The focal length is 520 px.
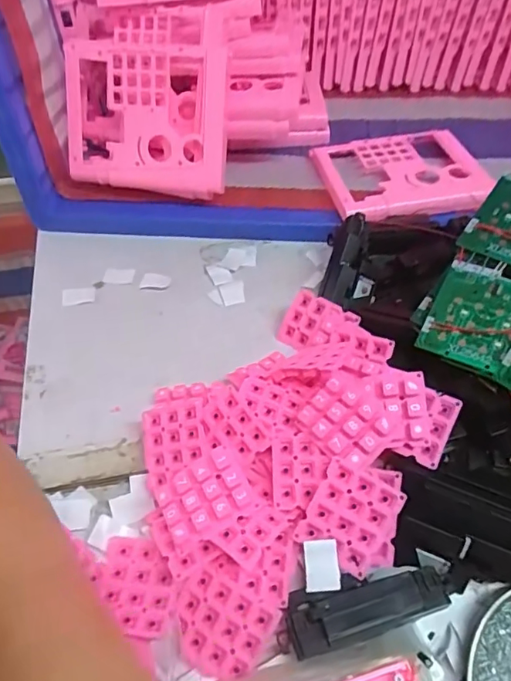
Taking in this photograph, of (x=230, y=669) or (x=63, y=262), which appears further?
(x=63, y=262)

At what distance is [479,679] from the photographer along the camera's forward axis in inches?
11.52

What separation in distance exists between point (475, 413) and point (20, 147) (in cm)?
46.0

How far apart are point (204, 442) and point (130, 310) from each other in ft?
0.590

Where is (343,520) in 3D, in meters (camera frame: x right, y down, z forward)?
(0.056, 0.115, 0.329)

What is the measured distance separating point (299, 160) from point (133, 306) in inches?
10.24

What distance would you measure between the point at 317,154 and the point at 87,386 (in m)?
0.357

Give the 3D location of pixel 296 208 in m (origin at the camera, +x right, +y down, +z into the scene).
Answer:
(0.044, -0.139, 0.544)

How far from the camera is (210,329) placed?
468 mm

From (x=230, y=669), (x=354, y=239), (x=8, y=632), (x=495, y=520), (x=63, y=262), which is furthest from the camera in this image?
(x=63, y=262)

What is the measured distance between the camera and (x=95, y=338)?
461 mm

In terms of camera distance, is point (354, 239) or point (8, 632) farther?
point (354, 239)

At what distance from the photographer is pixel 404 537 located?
329mm

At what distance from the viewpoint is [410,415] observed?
347 millimetres

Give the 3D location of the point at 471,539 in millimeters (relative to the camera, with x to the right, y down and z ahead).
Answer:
(136, 125, 324)

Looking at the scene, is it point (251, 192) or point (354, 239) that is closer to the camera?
point (354, 239)

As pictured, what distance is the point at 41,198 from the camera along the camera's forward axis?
1.746 feet

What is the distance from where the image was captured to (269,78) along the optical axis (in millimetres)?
549

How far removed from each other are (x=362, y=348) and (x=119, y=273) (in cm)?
25.4

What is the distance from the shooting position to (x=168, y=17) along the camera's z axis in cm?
50.6

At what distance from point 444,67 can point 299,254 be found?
35.8 cm

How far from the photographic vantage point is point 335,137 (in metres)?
0.638

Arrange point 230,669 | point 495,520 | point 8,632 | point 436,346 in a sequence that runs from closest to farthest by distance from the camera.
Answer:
point 8,632
point 230,669
point 495,520
point 436,346
